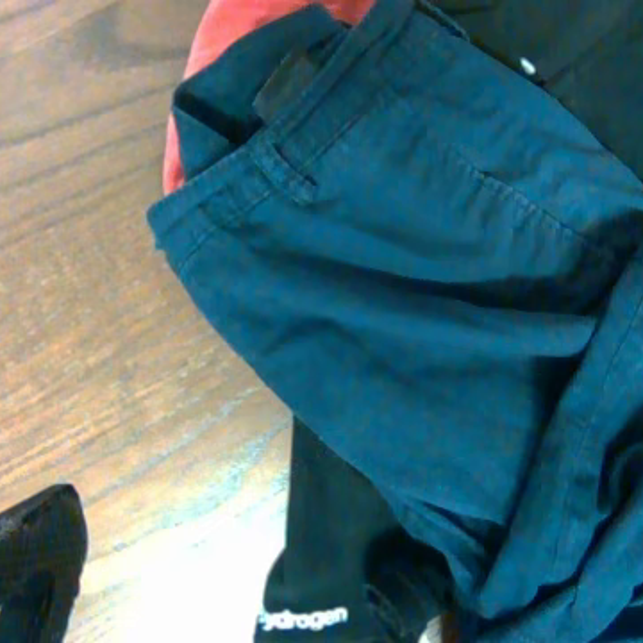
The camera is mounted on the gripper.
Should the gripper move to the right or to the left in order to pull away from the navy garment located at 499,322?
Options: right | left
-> left
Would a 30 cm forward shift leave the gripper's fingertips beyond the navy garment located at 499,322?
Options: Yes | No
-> Yes
